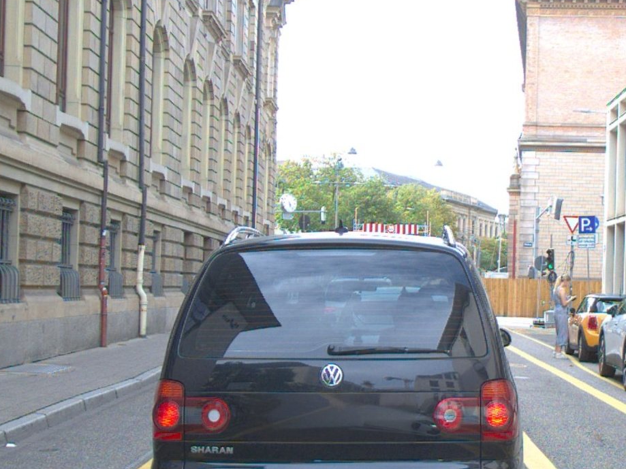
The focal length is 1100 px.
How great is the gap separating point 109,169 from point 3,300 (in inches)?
288

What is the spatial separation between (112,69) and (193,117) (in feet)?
28.4

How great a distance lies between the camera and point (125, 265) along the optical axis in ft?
81.7

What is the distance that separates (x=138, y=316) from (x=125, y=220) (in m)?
2.18

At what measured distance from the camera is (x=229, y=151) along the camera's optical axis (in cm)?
4043

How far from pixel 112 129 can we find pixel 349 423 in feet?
69.5

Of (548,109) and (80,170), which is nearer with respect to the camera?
(80,170)

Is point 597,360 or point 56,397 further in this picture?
point 597,360

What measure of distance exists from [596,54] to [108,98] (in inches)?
1759

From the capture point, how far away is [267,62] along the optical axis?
5024cm

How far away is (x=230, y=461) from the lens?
15.5ft

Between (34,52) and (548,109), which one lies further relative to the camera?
(548,109)

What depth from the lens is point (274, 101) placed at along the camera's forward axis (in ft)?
165

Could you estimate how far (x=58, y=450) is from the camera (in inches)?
416

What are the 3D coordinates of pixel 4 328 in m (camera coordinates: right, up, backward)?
(-4.52, -1.33, -16.56)

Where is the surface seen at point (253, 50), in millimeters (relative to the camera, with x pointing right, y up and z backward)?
(-2445, 7359, -46968)

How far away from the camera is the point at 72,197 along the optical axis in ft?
67.4

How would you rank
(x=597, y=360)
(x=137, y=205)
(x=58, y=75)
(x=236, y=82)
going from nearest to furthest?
1. (x=58, y=75)
2. (x=597, y=360)
3. (x=137, y=205)
4. (x=236, y=82)

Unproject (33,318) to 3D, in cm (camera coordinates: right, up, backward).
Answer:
(-443, -128, -1797)

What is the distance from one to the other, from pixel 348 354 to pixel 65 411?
6.07 meters

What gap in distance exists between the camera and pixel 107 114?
82.0 feet

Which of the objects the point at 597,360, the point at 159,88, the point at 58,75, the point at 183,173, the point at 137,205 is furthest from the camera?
the point at 183,173

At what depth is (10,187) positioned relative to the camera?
17397 mm
